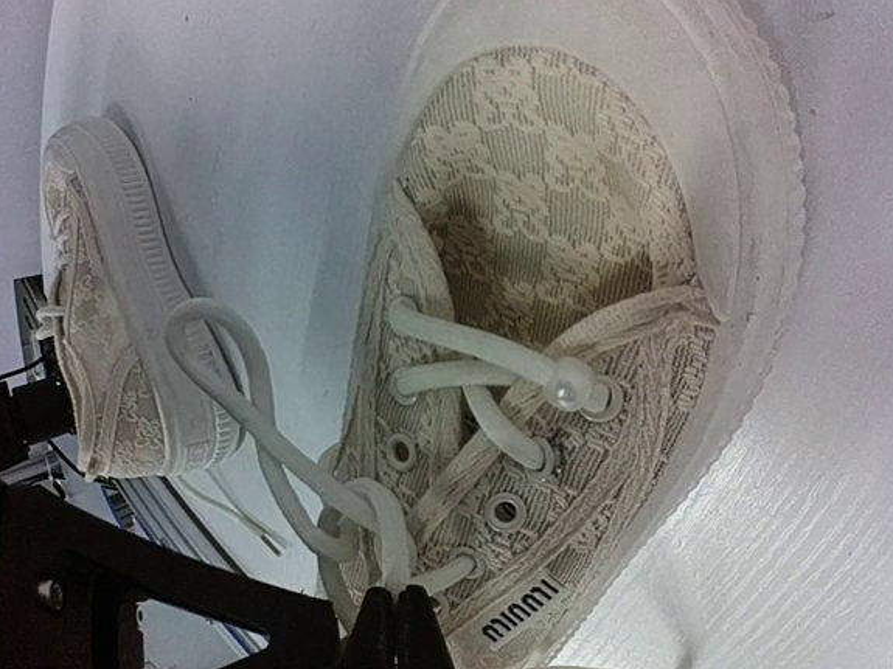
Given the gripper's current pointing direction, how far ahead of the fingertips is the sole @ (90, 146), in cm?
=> Approx. 24.1 cm.
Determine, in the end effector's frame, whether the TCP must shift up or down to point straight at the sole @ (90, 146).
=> Up.
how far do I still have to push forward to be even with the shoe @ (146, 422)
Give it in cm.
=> Approx. 13.6 cm.
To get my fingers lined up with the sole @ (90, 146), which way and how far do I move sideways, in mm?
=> 192 mm left.
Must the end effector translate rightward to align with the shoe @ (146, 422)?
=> No.
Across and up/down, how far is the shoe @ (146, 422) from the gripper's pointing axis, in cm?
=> 12.6 cm left, then 5.9 cm down.
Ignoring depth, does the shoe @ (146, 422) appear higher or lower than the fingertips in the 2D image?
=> Higher.
